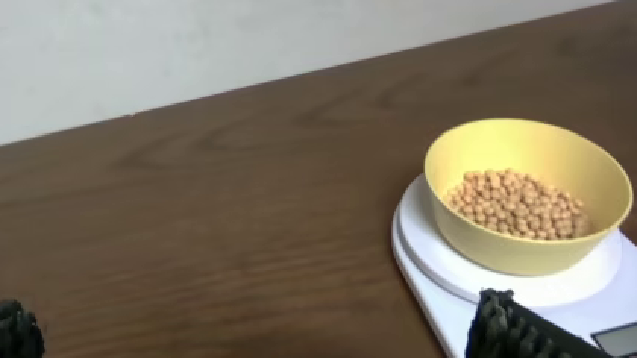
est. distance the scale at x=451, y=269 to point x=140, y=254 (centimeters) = 24.5
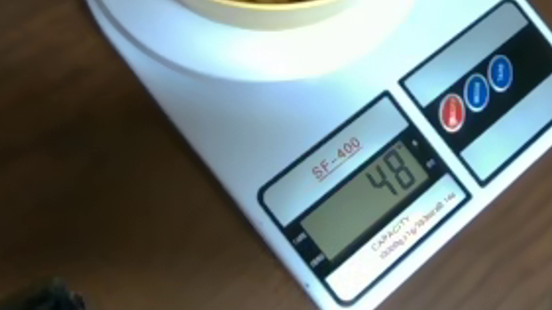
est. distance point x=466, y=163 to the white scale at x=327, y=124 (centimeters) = 6.0
